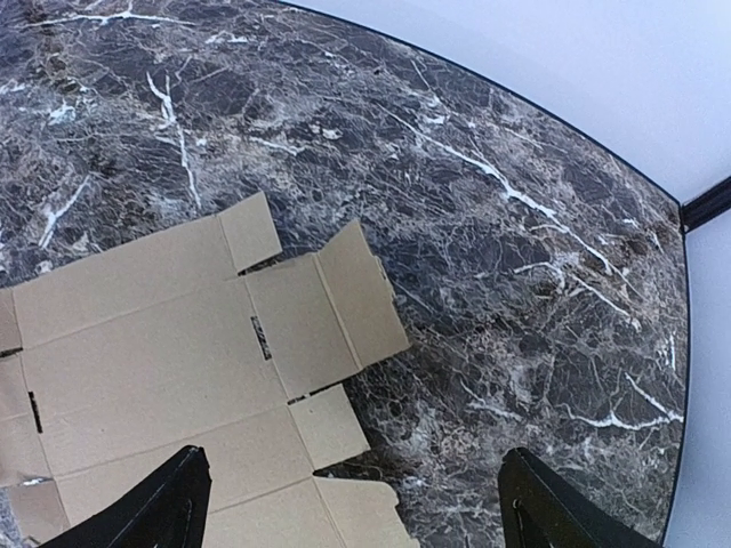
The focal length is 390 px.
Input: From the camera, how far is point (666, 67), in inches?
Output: 11.7
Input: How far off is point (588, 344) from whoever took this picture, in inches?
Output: 11.9
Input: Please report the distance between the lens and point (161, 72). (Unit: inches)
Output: 12.2
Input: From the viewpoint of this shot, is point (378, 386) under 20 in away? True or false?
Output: true
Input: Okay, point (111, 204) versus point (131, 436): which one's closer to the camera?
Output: point (131, 436)
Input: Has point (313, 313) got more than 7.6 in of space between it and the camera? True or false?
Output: true
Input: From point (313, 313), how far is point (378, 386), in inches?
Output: 2.6
